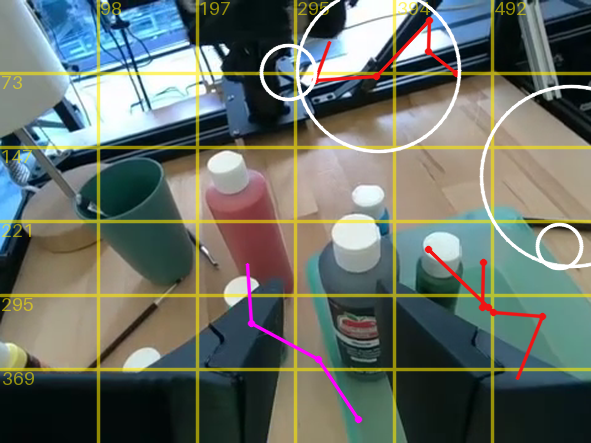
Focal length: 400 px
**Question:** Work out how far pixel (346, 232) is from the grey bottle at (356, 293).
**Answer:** 1.5 inches

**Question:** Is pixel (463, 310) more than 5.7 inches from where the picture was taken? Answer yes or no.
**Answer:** yes

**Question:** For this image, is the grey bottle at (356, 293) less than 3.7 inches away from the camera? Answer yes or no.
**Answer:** no

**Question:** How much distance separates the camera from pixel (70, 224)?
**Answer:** 19.2 inches

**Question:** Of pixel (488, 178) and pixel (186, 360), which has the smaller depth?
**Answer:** pixel (186, 360)

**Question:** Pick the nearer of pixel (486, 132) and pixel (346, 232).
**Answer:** pixel (346, 232)

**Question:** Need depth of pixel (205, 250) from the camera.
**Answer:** 18.1 inches

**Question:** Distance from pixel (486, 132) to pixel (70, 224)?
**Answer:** 21.2 inches

